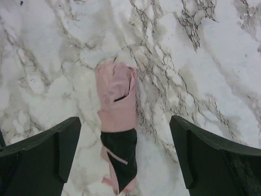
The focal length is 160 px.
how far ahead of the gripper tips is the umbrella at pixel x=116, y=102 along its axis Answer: 55 mm
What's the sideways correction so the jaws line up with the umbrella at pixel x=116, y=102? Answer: 14 mm to the left
